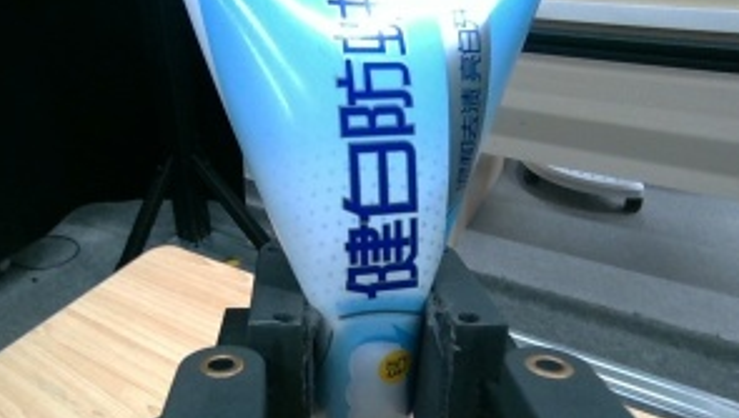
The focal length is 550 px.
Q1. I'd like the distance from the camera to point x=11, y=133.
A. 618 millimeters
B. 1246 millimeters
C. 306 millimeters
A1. B

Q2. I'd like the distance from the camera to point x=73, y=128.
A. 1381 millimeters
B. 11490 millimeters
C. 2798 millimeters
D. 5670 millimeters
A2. A

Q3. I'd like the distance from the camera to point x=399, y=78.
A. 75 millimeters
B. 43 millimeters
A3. A

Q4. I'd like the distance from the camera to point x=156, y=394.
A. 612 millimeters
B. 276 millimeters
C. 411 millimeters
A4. C

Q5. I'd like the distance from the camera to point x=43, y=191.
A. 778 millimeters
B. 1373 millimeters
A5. B

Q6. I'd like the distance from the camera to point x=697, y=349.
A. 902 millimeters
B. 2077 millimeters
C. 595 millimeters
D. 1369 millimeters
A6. D

